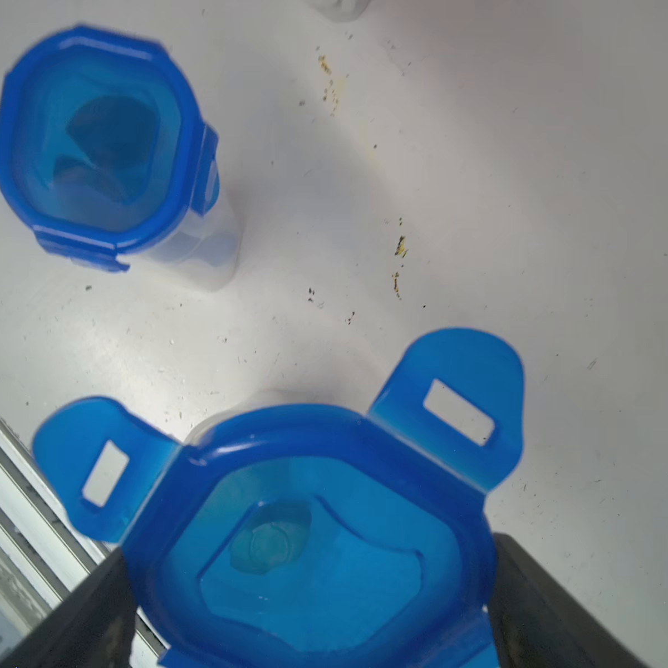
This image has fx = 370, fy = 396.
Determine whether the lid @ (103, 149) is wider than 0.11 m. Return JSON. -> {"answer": false}
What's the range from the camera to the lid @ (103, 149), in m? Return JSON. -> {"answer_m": 0.155}
